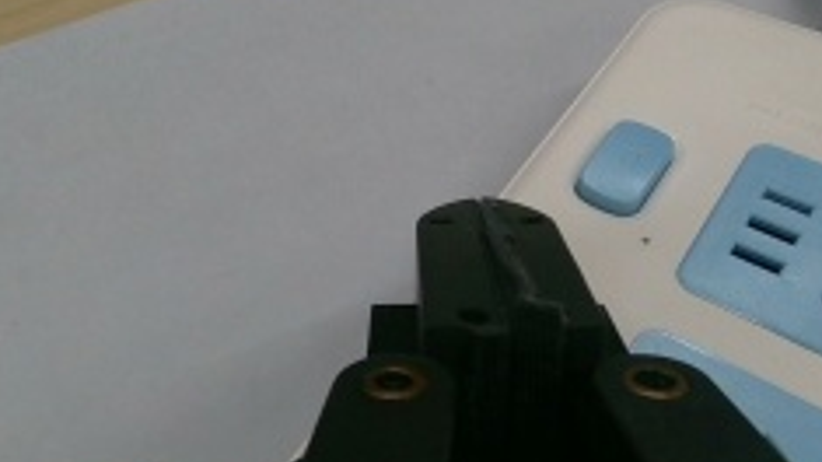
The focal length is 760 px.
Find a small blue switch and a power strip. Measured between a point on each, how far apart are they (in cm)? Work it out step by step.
Small blue switch: pixel (631, 162), depth ~ 12.5 cm
Power strip: pixel (774, 176), depth ~ 12.3 cm
Difference in the image plane ~ 2.3 cm
Depth difference = 12.5 - 12.3 = 0.2 cm
Straight-line distance = sqrt(difference in the image plane**2 + depth difference**2) = sqrt(2.3**2 + 0.2**2) = 2.3 cm
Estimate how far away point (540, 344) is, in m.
0.079
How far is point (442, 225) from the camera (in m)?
0.104
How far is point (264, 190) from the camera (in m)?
0.170
